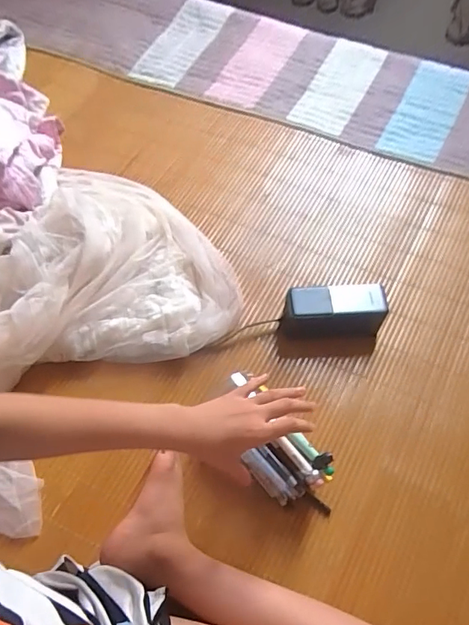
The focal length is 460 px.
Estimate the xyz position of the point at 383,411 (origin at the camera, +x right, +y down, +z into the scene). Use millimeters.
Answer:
(191, 141, 608)

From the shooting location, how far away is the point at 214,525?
0.50m

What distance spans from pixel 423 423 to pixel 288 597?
0.30 m

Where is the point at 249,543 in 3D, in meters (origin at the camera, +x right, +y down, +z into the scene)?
(0.018, 0.271, 0.485)

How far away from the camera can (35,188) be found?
80.4 centimetres

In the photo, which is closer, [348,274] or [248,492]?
[248,492]

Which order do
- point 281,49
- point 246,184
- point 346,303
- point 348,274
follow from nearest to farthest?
point 346,303 < point 348,274 < point 246,184 < point 281,49

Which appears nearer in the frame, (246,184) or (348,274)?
(348,274)

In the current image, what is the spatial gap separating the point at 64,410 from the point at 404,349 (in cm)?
48.7

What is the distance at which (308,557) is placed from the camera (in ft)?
1.57

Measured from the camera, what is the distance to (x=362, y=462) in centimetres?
55.9

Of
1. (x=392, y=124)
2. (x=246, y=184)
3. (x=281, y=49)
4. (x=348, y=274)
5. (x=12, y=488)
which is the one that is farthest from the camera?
(x=281, y=49)

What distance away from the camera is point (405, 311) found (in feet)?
2.36

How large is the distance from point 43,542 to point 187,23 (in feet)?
3.84

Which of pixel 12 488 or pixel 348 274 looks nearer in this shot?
pixel 12 488

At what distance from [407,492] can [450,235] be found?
1.463ft

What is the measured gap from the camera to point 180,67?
1.20m

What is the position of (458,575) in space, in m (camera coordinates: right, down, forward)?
(0.251, 0.298, 0.478)

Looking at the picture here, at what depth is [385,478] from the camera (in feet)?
1.79

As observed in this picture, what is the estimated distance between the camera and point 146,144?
99.4 centimetres

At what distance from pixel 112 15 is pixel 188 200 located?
743mm

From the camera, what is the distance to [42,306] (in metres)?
0.59

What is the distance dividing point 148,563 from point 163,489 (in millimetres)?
81
